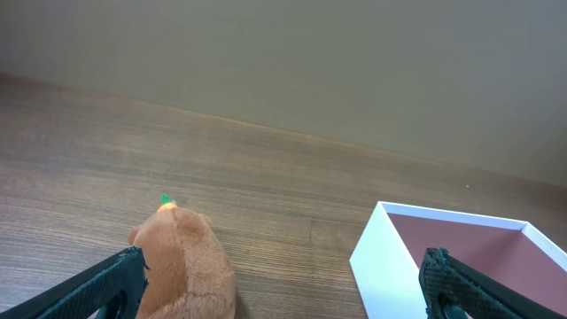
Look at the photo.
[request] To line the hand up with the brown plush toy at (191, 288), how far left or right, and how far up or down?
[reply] left: 6.1 centimetres, down: 8.8 centimetres
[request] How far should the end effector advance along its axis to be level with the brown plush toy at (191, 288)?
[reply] 6.2 centimetres
